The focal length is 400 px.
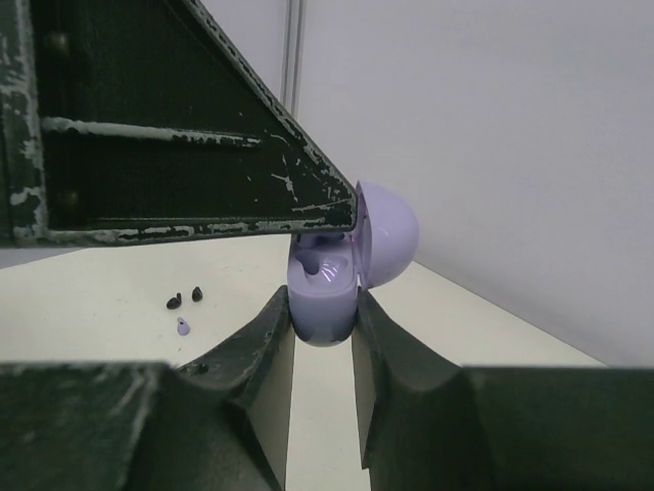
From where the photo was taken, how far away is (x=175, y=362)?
450 millimetres

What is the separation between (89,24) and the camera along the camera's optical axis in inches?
3.04

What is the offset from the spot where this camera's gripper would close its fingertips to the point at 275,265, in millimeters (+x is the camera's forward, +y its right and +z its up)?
(506, -86, -11)

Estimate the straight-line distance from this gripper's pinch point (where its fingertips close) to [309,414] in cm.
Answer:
30.6

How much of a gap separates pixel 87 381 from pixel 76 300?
0.58 metres

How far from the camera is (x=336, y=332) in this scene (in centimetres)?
11.6

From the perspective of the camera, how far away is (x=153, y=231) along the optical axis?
3.45 inches

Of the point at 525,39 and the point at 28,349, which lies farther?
the point at 525,39

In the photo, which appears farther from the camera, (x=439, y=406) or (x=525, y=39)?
(x=525, y=39)

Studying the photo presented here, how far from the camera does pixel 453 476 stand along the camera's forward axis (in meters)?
0.04

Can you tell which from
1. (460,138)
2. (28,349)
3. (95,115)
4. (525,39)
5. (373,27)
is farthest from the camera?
(373,27)

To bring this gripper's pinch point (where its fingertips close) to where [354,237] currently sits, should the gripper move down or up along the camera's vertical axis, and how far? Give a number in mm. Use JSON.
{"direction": "up", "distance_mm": 21}

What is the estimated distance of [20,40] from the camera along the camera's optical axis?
2.67 inches

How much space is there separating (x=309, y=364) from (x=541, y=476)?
461mm

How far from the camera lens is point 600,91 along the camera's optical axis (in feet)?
1.60

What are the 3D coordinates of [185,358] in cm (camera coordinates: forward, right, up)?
(45.6, -16.5, -12.7)

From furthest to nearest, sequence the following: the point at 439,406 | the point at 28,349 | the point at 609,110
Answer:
the point at 609,110
the point at 28,349
the point at 439,406

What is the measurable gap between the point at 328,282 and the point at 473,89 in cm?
58.2

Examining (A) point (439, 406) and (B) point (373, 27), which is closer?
(A) point (439, 406)

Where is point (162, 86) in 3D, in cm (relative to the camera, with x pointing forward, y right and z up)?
(8.7, -3.6, 3.5)

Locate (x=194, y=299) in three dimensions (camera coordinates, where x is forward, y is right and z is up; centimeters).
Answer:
(54.6, -18.4, -7.0)

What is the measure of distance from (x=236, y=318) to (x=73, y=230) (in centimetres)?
46.5

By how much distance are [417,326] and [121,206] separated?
518mm

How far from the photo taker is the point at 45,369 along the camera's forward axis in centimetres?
3.4

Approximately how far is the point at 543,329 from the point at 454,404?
2.179 feet

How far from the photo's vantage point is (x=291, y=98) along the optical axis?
86.2cm

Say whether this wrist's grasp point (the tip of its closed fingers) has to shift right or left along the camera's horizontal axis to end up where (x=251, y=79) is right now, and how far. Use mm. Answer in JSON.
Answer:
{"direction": "left", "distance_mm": 17}
